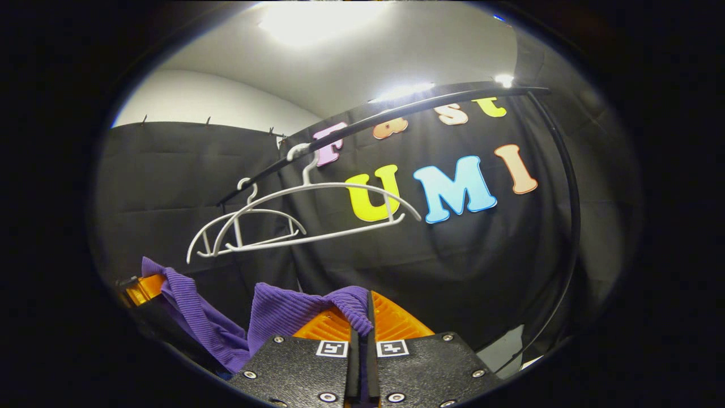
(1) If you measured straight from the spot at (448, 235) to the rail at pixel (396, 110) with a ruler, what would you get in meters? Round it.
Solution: Approximately 0.64 m.
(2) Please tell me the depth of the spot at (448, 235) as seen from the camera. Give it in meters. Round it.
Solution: Approximately 0.70 m.
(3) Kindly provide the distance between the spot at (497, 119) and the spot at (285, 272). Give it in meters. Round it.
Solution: Approximately 1.55 m.
